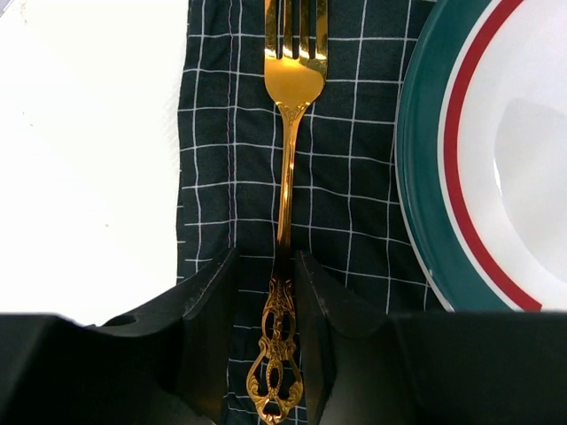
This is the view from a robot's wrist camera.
28 centimetres: is point (206, 56) farther than that from the camera? No
Say the depth of the gold fork at (292, 80). Roughly 13.5 centimetres
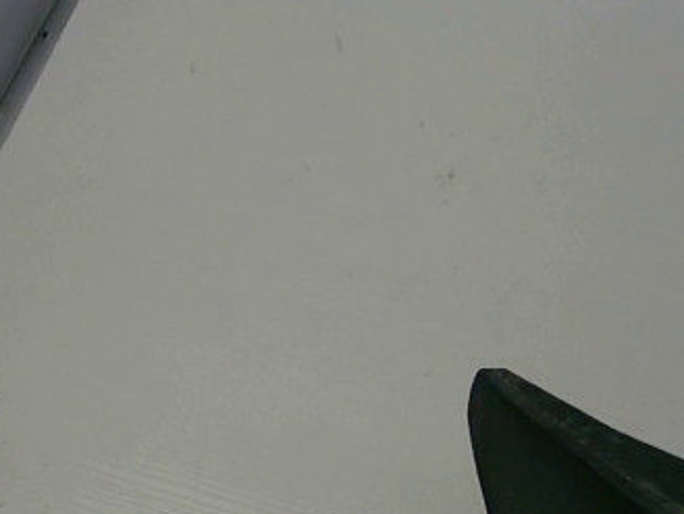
100 centimetres: is the bare table at (393, 192) farther than that from the camera? No
Say the depth of point (292, 444). Roughly 43.8 centimetres
